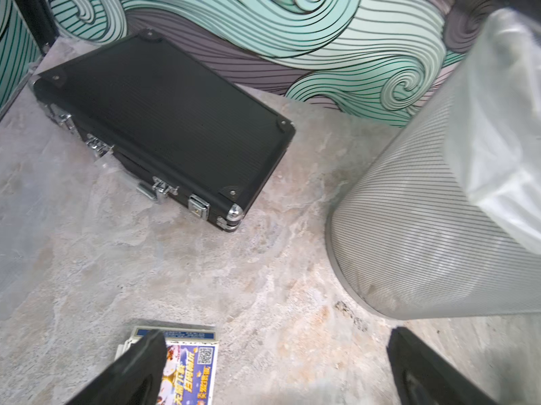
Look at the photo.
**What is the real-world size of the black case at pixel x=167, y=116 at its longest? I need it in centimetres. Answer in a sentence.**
Along its longest axis, the black case at pixel x=167, y=116 measures 29.8 centimetres.

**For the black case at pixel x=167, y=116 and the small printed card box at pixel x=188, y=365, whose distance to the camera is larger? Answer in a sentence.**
Depth comparison of the black case at pixel x=167, y=116 and the small printed card box at pixel x=188, y=365: the farther is the black case.

